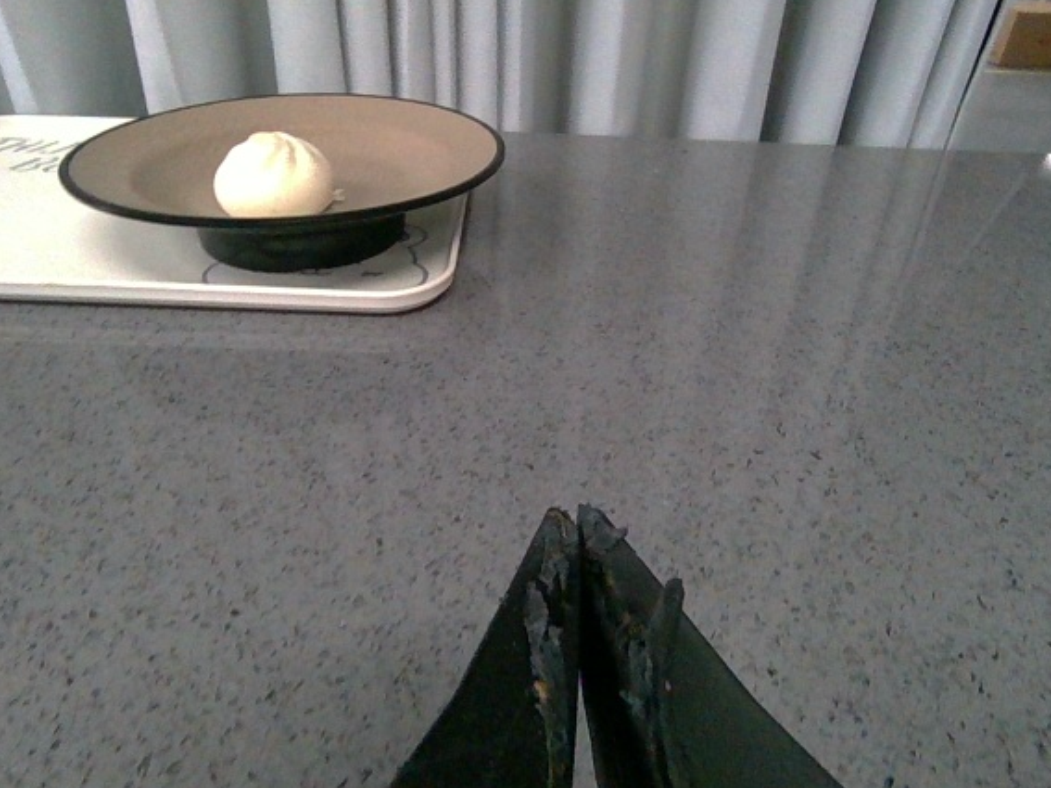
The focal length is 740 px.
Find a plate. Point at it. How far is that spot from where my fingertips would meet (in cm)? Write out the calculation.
Where the fingertips would meet: at (555, 527), depth ≈ 10.0 cm
Plate: at (405, 156), depth ≈ 45.2 cm
Ahead = object depth - fingertip depth = 45.2 - 10.0 = 35.2 cm
Right of the fingertips ≈ -6.5 cm
Down from the fingertips ≈ -14.8 cm
Total distance = √(ahead² + right² + down²) = √(35.2² + (-6.5)² + (-14.8)²) = 38.7 cm
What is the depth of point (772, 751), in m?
0.06
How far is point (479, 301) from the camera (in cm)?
36.9
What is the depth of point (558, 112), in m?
0.64
